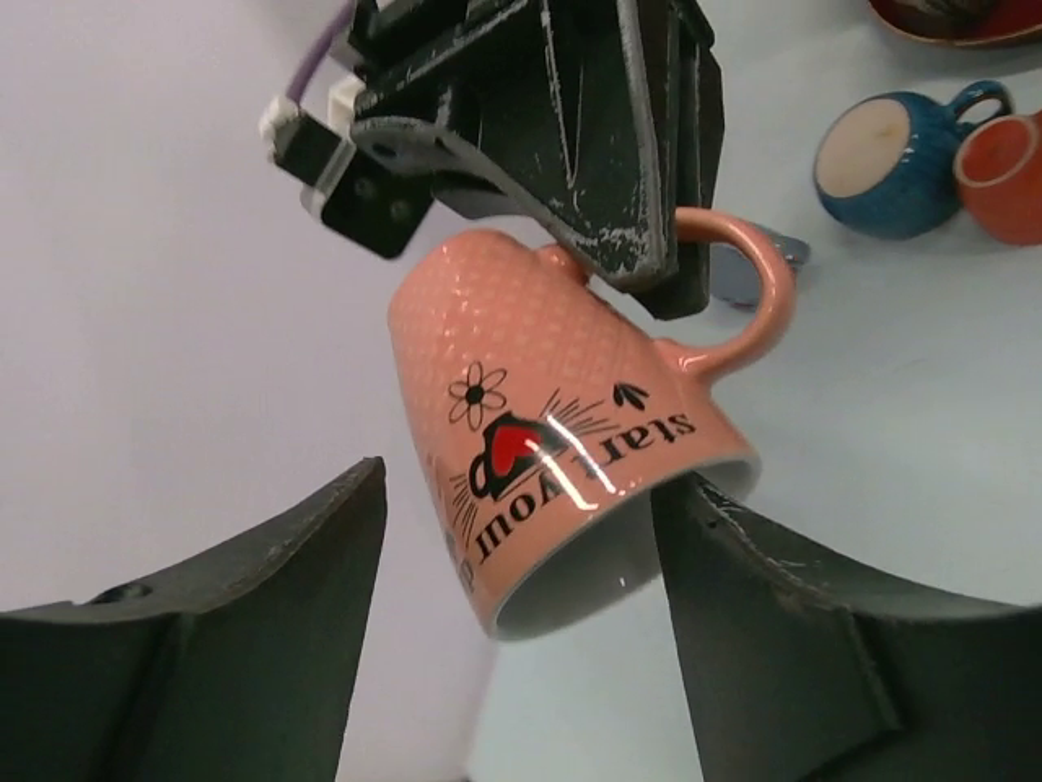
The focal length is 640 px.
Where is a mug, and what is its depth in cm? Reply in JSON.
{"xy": [884, 180], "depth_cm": 37.5}
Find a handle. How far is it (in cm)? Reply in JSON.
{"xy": [696, 224], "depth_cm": 14.3}
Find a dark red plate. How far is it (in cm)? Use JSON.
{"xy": [997, 31], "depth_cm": 38.6}
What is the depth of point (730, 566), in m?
0.094
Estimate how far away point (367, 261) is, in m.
0.615
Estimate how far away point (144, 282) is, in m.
0.530
